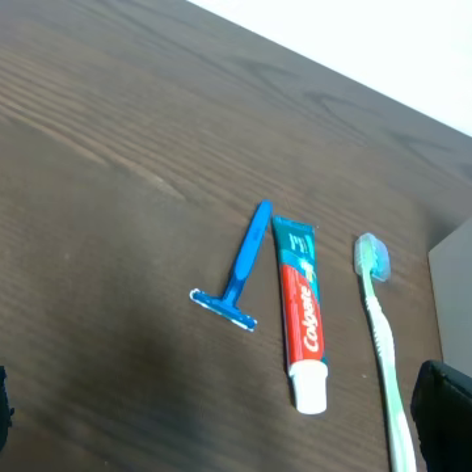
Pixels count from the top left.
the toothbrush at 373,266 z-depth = 32.2 cm
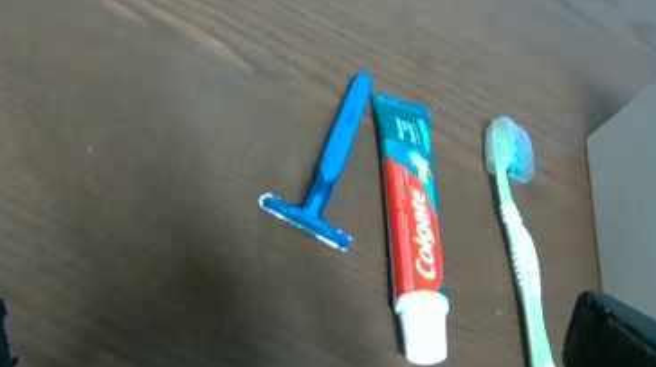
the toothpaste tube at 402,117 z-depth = 31.6 cm
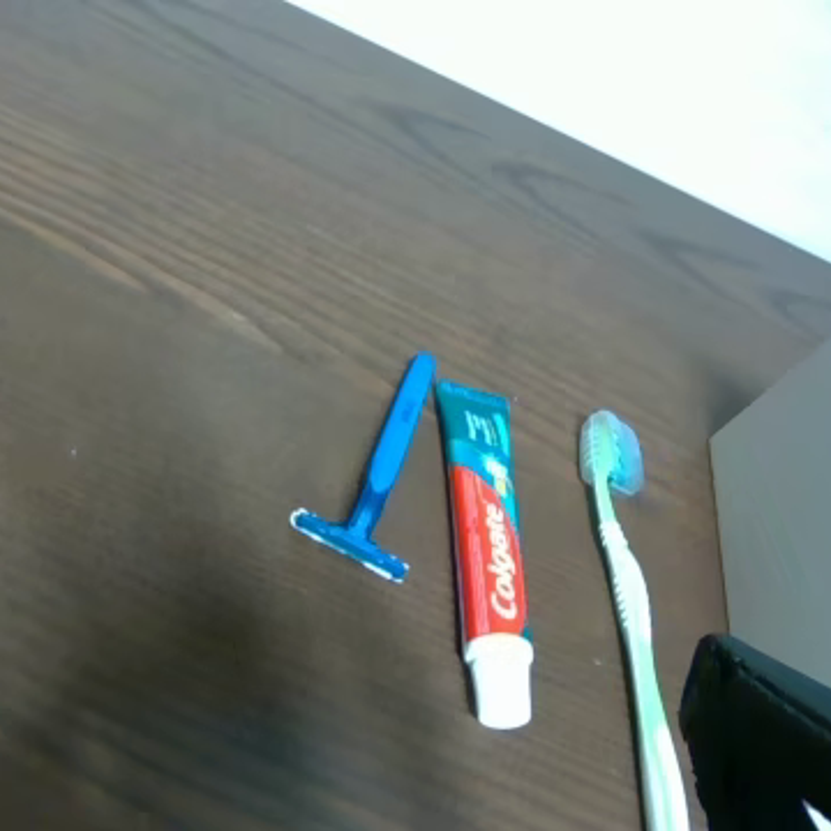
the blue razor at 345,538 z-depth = 26.1 cm
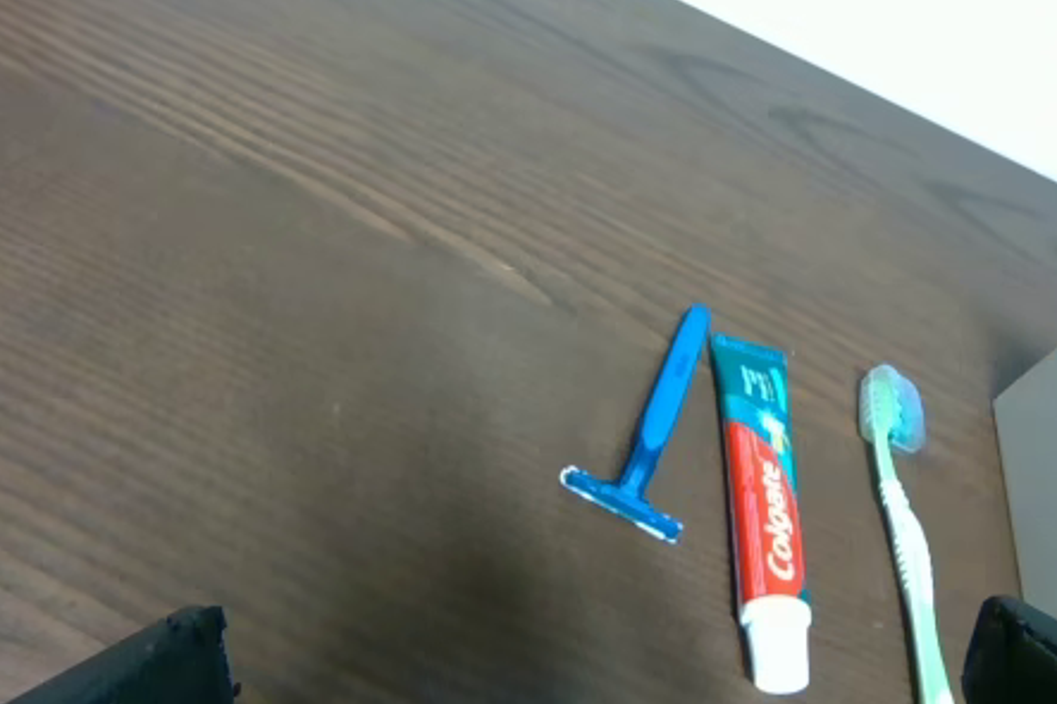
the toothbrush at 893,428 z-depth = 32.2 cm
